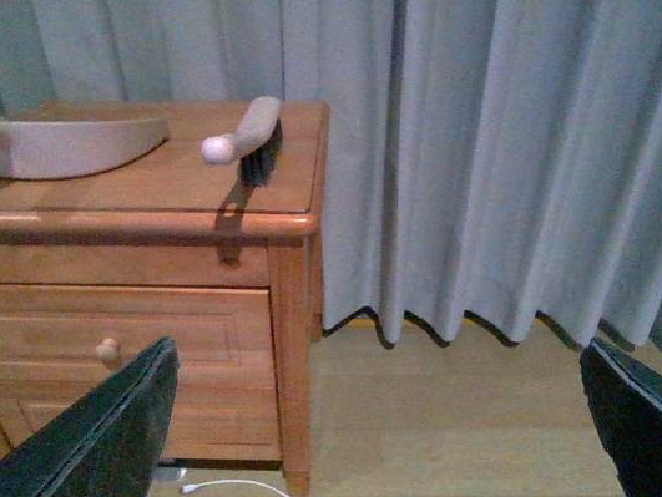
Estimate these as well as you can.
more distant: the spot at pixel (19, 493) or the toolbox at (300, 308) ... no toolbox in view
the spot at pixel (429, 481) distance from lens ... 79 cm
the spot at pixel (332, 360) camera depth ... 103 cm
